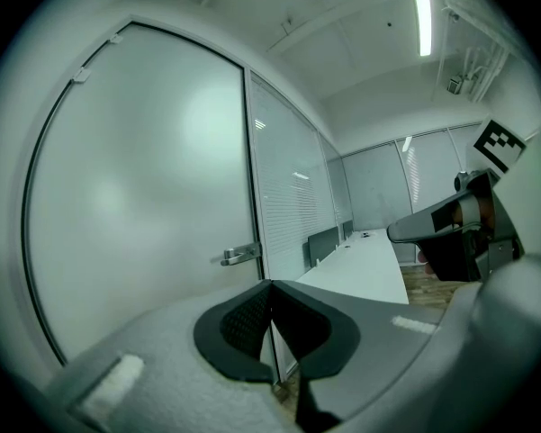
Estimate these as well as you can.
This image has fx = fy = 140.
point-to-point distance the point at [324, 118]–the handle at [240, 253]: 2974 millimeters.
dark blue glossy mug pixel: Not in this picture.
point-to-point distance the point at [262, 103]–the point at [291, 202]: 767 millimeters.
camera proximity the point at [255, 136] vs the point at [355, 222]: The point at [255, 136].
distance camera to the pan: No pan in view.
